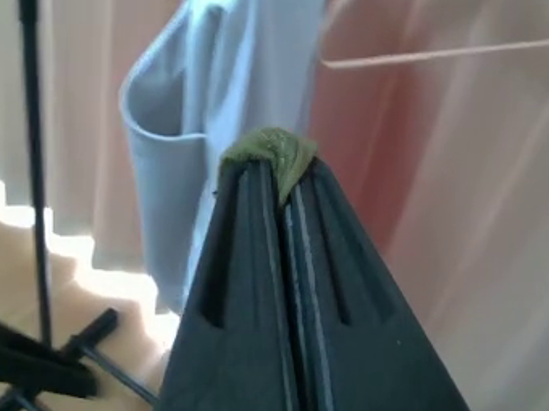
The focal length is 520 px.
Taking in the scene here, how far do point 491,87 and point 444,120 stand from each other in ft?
0.203

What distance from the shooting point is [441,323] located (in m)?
0.759

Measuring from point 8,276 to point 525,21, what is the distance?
3.497ft

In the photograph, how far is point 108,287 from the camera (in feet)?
3.747

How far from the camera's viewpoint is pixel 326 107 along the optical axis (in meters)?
0.684

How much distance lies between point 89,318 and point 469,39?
887 mm

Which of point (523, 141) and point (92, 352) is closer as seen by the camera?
point (523, 141)

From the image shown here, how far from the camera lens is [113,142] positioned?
0.876 meters

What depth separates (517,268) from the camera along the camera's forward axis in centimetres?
67.3

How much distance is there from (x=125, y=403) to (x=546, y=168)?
802mm

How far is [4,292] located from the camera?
1073 millimetres

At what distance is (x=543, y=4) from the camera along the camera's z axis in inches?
20.77

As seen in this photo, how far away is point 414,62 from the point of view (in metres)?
0.609

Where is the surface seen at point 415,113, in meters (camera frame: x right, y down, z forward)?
(0.168, -0.110, 0.636)

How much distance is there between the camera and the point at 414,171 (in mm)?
673

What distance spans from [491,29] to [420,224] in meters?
0.257

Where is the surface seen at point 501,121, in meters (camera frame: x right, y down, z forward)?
(0.252, -0.094, 0.598)

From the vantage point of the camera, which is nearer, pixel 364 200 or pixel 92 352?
pixel 364 200

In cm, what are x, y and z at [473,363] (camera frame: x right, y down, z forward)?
(28.1, 22.4, 76.8)

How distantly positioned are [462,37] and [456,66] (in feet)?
0.105

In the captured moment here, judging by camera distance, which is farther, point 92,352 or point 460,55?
point 92,352
